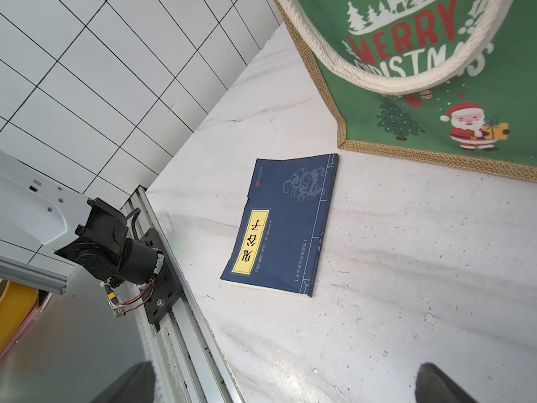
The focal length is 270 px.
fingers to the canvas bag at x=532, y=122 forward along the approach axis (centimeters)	15.5
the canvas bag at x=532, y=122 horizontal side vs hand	right
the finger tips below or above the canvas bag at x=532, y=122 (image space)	below
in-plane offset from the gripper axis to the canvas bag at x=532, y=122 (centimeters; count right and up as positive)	(19.0, 6.2)
